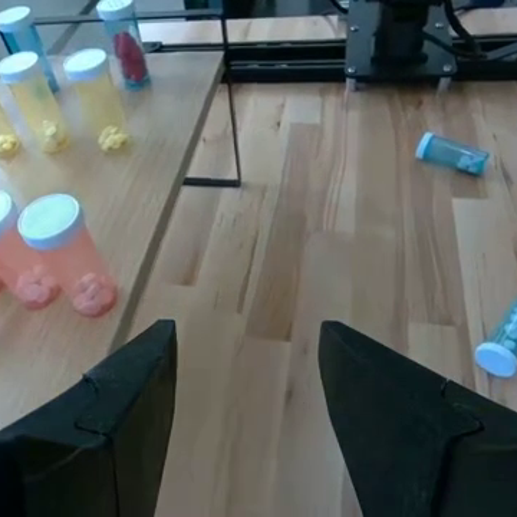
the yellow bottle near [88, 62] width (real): 0.9 inches.
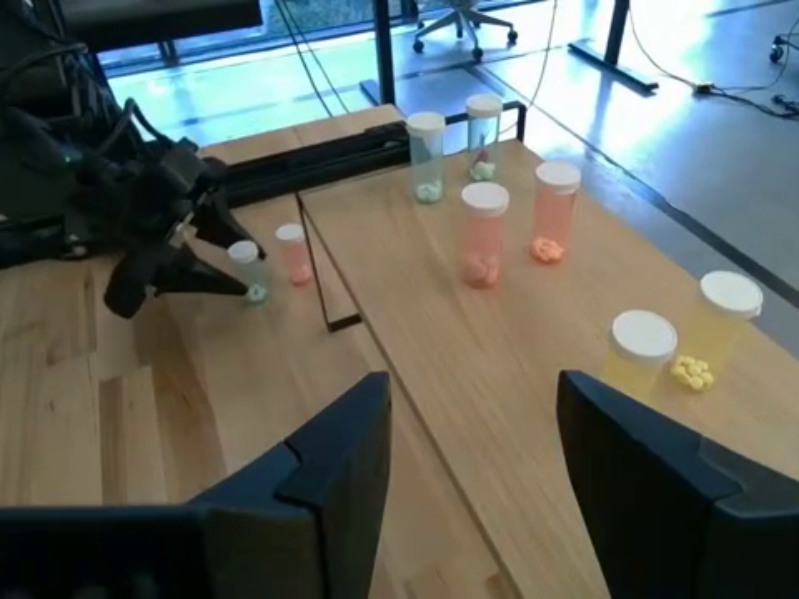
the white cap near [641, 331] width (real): 1.0 inches.
